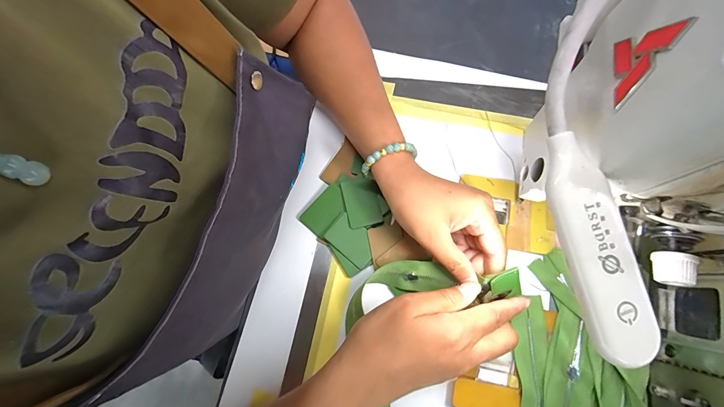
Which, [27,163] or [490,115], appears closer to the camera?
[27,163]

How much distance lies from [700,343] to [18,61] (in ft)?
1.471

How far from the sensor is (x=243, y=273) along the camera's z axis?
24.1 centimetres

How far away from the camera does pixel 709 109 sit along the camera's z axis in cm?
11.3

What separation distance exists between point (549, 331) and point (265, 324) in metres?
0.295

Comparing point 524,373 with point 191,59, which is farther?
point 524,373

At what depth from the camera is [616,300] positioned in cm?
13.7

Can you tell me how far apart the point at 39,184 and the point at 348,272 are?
9.17 inches

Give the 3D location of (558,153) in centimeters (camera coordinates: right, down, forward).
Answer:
(9.3, -2.4, 14.7)

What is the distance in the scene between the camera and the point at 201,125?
0.192 metres

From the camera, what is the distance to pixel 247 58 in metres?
0.201

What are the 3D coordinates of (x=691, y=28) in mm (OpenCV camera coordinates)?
(127, -67, 120)

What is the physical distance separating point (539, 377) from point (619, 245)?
0.207 m

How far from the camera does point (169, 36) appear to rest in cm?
17.2

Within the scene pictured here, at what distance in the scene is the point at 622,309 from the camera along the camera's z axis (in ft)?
0.449

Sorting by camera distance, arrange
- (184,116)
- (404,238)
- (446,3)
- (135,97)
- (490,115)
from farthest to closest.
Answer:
(446,3) → (490,115) → (404,238) → (184,116) → (135,97)

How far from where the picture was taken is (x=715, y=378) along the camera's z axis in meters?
0.219

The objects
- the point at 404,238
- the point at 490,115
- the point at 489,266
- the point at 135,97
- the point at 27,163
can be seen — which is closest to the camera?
the point at 27,163

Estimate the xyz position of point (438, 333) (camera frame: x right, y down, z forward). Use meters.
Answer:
(0.053, 0.091, 0.217)

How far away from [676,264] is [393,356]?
6.86 inches

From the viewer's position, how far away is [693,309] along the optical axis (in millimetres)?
274

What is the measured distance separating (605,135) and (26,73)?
256mm

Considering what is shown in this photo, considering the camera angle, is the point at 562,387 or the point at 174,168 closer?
the point at 174,168
